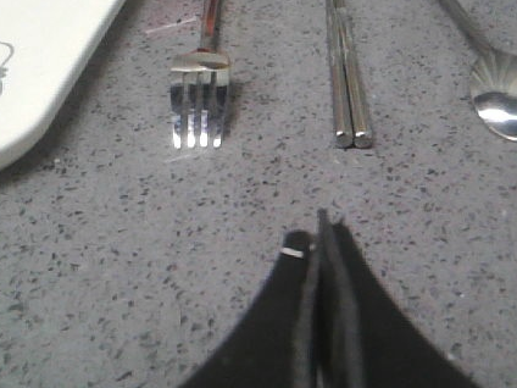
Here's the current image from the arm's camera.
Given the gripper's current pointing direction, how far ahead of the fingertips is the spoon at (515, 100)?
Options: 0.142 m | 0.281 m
0.142 m
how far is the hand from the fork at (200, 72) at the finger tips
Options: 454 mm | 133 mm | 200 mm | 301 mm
133 mm
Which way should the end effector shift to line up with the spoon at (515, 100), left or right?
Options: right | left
right
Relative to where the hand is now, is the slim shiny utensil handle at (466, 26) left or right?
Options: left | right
right
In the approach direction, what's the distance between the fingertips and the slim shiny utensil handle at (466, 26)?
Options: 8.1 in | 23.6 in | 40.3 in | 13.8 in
8.1 in
